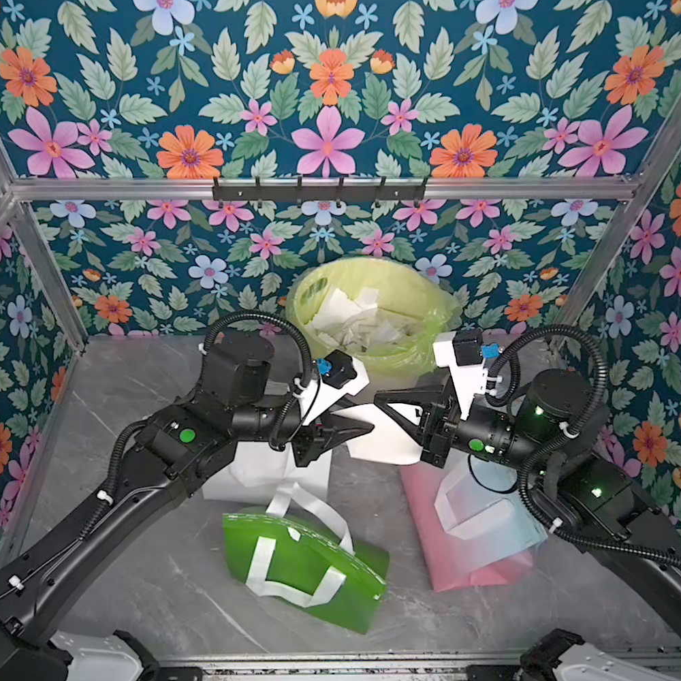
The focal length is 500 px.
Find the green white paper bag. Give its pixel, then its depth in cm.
(299, 551), 69.0 cm
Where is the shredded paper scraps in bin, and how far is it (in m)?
(361, 324), 1.023 m
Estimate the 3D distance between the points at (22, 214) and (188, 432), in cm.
73.5
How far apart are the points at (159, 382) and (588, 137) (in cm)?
98.1
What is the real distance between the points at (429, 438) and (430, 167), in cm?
60.4
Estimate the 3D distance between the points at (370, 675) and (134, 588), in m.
0.418
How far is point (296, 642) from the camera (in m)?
0.810
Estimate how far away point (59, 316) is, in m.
1.180
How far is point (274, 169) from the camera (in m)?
0.934
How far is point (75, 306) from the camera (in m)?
1.192
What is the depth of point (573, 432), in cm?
46.1
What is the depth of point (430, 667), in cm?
78.3
